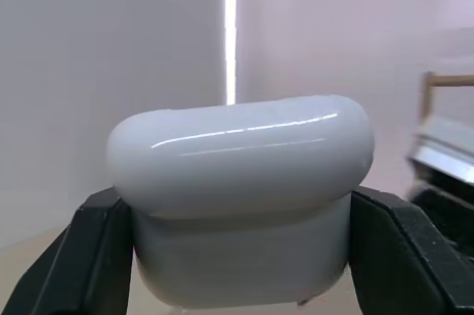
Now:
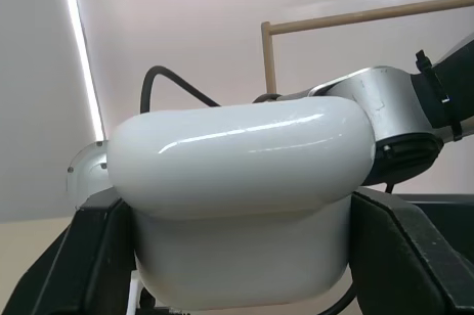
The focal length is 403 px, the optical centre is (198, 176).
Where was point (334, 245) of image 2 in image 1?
on the gripper
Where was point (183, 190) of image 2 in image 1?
moved
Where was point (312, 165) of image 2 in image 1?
moved
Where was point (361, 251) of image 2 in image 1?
on the gripper
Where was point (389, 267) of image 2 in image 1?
on the gripper
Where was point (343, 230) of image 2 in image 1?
on the gripper
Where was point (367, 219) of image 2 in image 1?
on the gripper
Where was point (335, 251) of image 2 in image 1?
on the gripper
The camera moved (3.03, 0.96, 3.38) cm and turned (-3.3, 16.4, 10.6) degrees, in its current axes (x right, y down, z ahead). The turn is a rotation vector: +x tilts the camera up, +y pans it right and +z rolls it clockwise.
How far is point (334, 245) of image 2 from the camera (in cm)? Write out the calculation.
Same point in image 1: it moves with the camera, so can't triangulate
Depth ≈ 9.1 cm
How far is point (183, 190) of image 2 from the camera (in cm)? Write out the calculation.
Same point in image 1: it moved, so can't triangulate
Depth ≈ 7.7 cm
